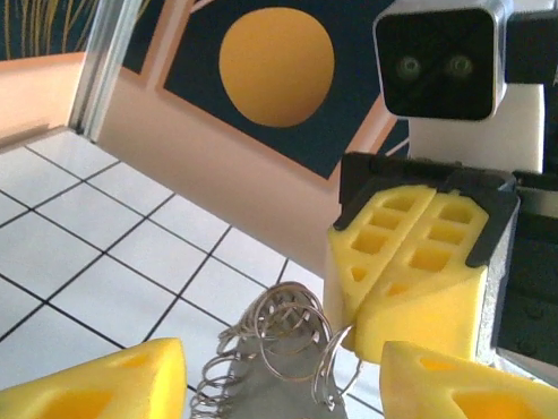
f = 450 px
The z-distance from the camera to the spot at pixel 335,216 is 0.744 m.
Comparing how far the spot at pixel 129,356 and the spot at pixel 171,0 are from the camera, the nearer is the spot at pixel 129,356.
The z-distance from the camera to the spot at pixel 17,91 is 0.586 m.
The difference in camera distance, the spot at pixel 6,384 minus the spot at pixel 515,415, is 0.282 m.
The spot at pixel 426,236 lies at roughly 0.138 m from the camera.
From the spot at pixel 17,91 to the spot at pixel 426,236 it is 0.619 m.
